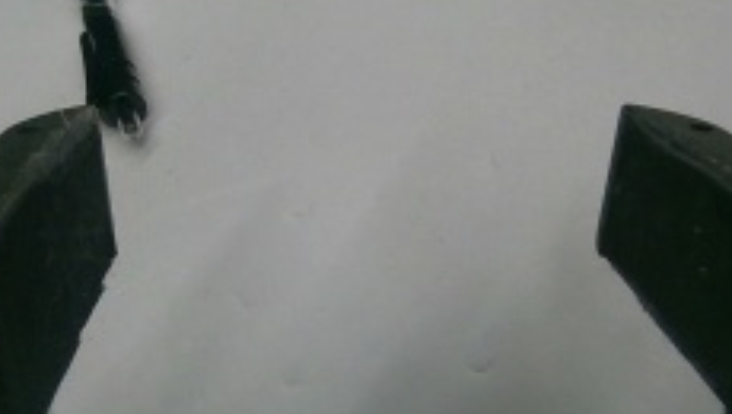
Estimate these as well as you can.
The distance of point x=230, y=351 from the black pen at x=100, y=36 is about 12 centimetres.
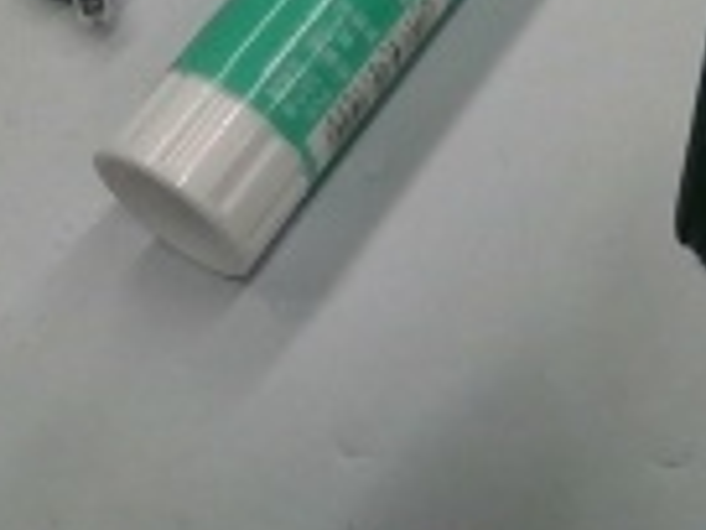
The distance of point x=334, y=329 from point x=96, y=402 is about 3 centimetres.
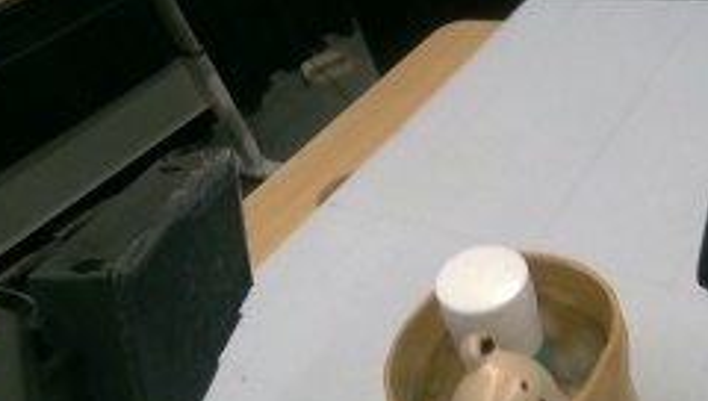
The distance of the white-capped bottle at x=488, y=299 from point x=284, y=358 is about 19 centimetres.
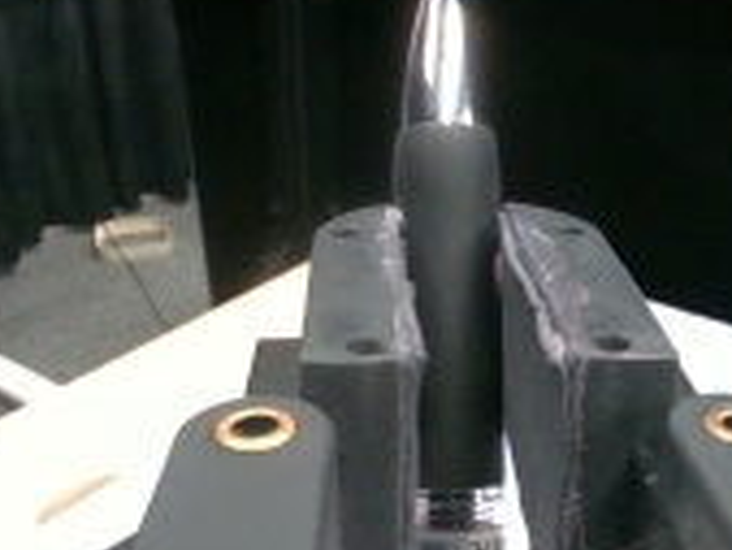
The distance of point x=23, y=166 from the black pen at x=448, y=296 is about 210 centimetres.
